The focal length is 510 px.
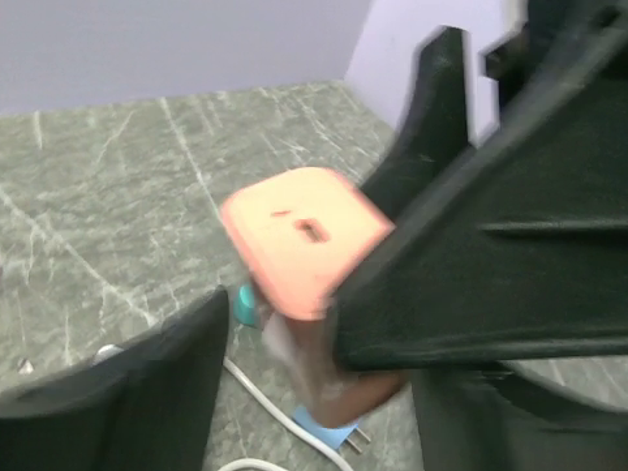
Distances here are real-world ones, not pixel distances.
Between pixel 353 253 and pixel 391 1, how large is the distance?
31.11 inches

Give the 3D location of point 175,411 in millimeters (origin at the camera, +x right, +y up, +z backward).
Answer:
(-28, -35, -103)

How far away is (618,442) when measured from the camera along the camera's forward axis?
1.63 inches

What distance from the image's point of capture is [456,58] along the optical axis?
0.557ft

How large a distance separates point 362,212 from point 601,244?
0.152 ft

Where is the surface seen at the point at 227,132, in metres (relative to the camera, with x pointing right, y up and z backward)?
(-0.108, 0.129, -0.649)

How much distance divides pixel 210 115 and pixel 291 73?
0.191 metres

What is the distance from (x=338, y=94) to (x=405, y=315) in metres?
0.789

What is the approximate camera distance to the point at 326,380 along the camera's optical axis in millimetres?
97

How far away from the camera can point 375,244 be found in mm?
90

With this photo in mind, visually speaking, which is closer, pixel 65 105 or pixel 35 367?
pixel 35 367

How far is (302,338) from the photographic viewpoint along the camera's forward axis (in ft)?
0.299

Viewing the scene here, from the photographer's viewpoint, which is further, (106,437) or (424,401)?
(424,401)

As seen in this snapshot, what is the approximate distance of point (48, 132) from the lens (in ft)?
1.768

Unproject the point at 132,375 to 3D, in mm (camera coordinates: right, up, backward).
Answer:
(-31, -23, -87)

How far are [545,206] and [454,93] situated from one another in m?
0.086

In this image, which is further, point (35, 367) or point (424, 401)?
point (35, 367)

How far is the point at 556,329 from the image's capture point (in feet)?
0.297

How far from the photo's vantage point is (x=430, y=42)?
17.6cm

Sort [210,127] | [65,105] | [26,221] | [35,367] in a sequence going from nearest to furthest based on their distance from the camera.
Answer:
[35,367]
[26,221]
[65,105]
[210,127]

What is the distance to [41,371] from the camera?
1.184ft

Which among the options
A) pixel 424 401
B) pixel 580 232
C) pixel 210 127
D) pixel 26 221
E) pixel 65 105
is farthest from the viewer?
pixel 210 127

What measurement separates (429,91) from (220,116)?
1.762 feet
